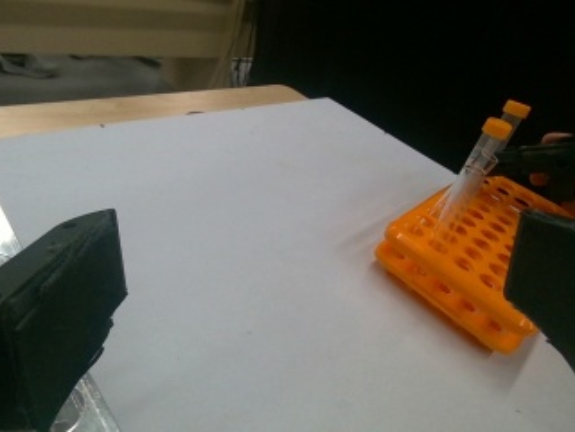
Prompt: depth check: the spot at column 214, row 85 vs the spot at column 238, row 299, which is farther
Response: the spot at column 214, row 85

Prompt: depth check: the spot at column 18, row 65 vs the spot at column 347, row 153, which is farther
Response: the spot at column 18, row 65

Prompt: depth check: the spot at column 132, row 276 vs the spot at column 153, row 227, which is farther
Response: the spot at column 153, row 227

Prompt: what depth is the spot at column 160, row 278 at
Answer in centimeters.
Response: 27.2cm

